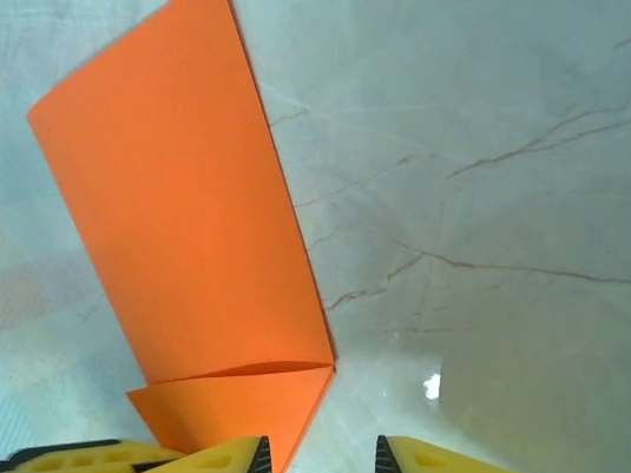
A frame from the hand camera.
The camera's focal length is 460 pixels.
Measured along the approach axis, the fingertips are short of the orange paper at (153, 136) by 6.2 centimeters.
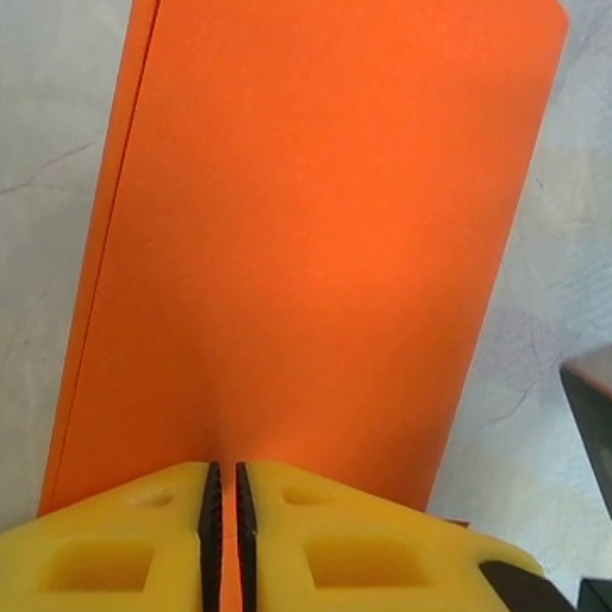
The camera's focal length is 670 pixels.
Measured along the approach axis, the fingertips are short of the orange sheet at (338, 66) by 2.4 centimeters.
